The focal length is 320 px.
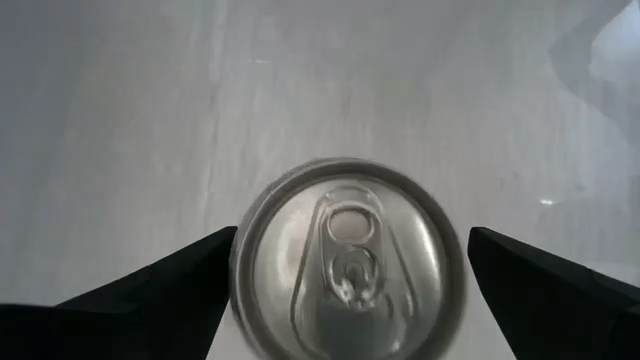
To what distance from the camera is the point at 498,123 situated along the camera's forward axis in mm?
227

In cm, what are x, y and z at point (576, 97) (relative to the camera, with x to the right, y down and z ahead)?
(18.8, -6.4, 23.7)

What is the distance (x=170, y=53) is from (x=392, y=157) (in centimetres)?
16.7

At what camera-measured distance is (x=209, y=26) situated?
8.96 inches

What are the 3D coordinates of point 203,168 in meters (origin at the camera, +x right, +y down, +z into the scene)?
(-0.076, -0.009, 0.205)

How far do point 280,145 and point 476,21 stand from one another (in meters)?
0.178

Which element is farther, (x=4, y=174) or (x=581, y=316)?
(x=4, y=174)

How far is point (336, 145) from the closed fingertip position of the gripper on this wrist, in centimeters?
11.4

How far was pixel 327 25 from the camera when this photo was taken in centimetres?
23.4

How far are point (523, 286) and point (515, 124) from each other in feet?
0.607

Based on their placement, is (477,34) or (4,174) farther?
(477,34)

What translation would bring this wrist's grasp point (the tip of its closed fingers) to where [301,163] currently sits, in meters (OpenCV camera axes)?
(-0.024, -0.032, 0.101)

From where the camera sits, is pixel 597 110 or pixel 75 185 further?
pixel 597 110

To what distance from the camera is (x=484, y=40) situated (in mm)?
242

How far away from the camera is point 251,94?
8.60 inches

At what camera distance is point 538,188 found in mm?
219

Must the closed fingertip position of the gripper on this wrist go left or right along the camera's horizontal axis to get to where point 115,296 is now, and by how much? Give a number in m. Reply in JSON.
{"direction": "left", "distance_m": 0.050}

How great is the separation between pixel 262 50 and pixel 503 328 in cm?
21.3

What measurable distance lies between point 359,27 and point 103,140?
0.191m

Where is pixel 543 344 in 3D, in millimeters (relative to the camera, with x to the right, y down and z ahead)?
(51, 37, 74)

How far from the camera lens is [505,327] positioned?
0.088m

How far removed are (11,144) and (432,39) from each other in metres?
0.290

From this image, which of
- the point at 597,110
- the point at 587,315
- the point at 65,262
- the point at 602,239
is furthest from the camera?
the point at 597,110

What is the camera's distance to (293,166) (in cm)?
21.0

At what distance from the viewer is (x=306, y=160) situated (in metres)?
0.211

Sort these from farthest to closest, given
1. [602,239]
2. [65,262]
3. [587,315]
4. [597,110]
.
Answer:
1. [597,110]
2. [602,239]
3. [65,262]
4. [587,315]

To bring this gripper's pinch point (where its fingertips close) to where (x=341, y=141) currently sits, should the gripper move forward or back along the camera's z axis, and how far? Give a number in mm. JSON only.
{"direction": "forward", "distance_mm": 106}
